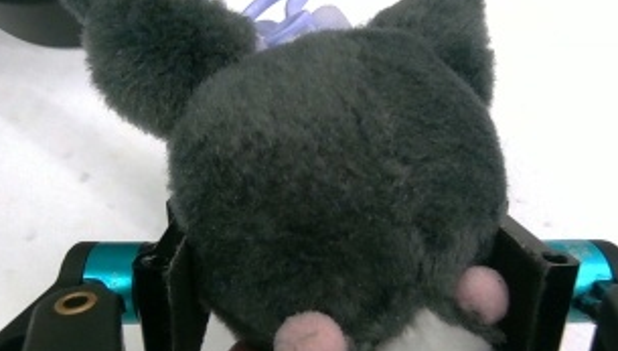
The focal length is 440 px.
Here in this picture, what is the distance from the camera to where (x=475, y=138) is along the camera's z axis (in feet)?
0.230

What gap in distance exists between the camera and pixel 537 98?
0.184 m

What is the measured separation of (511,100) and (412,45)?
130mm

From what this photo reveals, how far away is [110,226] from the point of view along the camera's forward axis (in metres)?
0.176

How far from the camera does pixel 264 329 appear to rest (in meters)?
0.069

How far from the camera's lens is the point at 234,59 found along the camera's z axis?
71mm

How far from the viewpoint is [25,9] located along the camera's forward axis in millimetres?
187

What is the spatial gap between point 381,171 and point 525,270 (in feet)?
0.103

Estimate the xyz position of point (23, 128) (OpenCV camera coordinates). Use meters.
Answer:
(-0.132, -0.022, 0.196)

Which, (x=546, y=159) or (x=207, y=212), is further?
(x=546, y=159)

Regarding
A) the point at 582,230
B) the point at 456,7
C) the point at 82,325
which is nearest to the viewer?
the point at 82,325

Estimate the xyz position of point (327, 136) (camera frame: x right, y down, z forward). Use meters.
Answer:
(0.003, -0.005, 0.064)

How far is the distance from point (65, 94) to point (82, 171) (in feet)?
0.137

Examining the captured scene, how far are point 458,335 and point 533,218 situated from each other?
4.64 inches

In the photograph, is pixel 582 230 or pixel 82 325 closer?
pixel 82 325

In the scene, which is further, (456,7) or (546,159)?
(546,159)

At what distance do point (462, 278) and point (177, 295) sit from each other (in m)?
0.047

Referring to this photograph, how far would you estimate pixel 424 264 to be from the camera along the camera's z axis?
0.066 meters

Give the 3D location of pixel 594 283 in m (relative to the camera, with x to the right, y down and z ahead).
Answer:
(0.050, 0.019, 0.078)

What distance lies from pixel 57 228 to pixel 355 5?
0.164 meters

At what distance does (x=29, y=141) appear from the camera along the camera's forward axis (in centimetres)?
19.4

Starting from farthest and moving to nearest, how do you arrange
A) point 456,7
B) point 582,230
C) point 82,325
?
point 582,230 > point 456,7 > point 82,325

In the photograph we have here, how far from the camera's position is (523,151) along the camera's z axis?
0.576 feet
